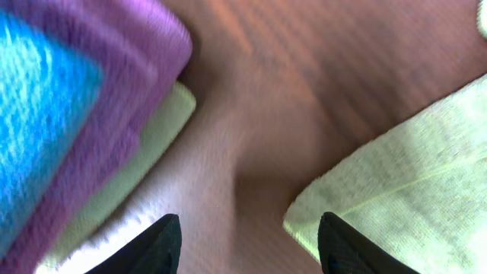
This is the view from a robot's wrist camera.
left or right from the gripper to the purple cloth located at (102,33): Left
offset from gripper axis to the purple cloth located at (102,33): Left by 5 cm; up by 7 cm
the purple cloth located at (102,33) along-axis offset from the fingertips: 3 cm
